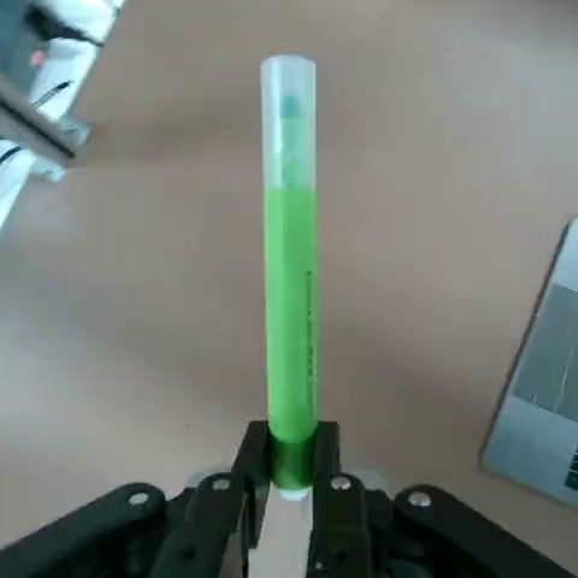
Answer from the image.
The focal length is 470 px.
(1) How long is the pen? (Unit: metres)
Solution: 0.128 m
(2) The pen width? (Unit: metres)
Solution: 0.015 m
